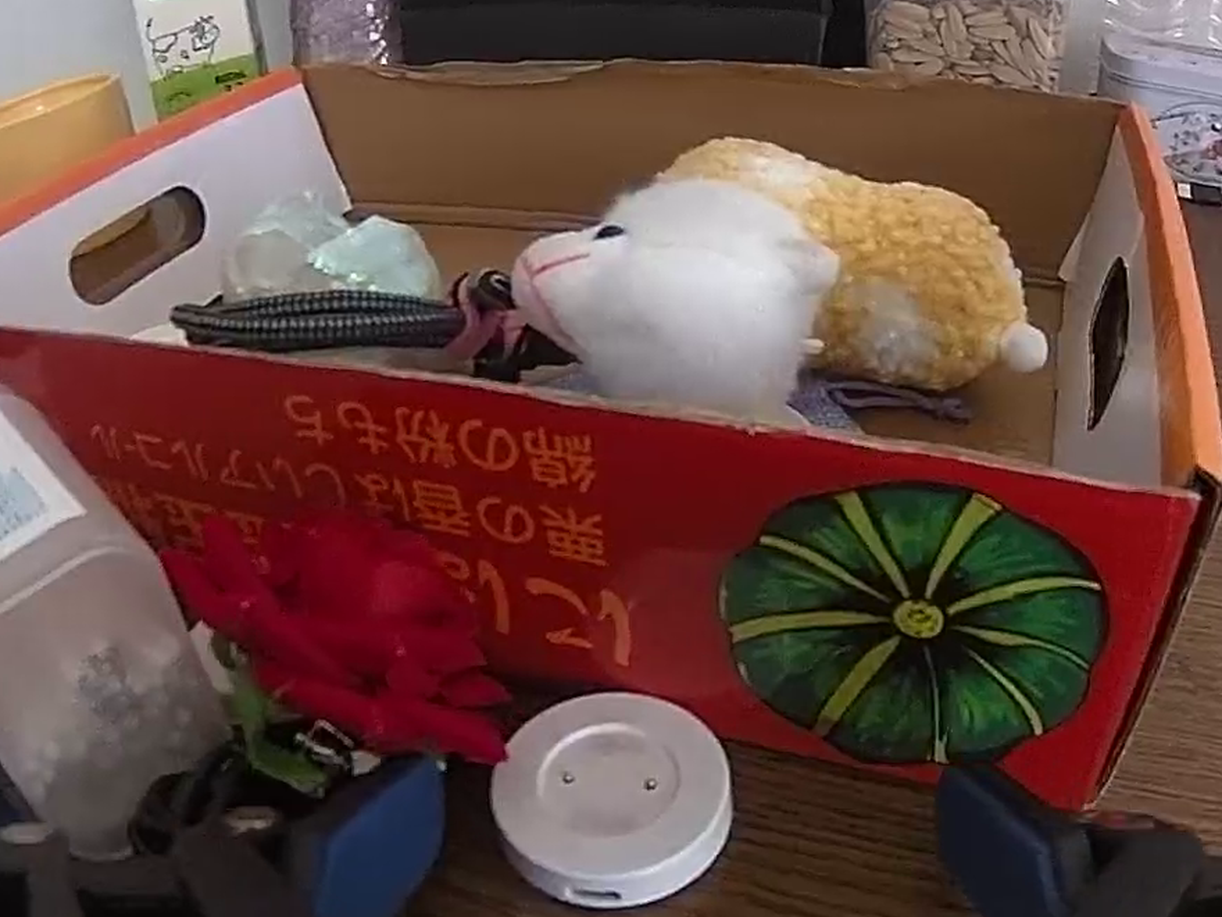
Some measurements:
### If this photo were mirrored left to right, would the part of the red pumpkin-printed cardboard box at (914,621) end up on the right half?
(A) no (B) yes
A

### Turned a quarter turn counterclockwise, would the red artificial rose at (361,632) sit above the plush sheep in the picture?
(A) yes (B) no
B

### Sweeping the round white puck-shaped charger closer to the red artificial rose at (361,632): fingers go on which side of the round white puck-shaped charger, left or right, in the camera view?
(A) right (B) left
A

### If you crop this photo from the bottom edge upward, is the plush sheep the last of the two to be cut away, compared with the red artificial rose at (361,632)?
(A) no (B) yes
B

